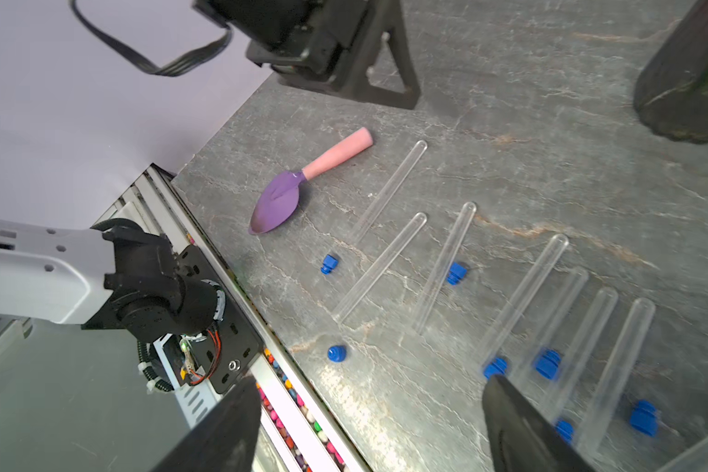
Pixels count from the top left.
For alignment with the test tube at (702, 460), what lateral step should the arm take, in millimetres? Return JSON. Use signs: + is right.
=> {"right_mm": 242}
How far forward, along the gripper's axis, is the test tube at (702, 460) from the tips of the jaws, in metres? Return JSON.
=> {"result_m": 0.068}
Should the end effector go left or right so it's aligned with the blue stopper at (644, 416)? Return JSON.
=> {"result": "right"}
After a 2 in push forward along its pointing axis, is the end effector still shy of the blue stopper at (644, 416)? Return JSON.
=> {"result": true}
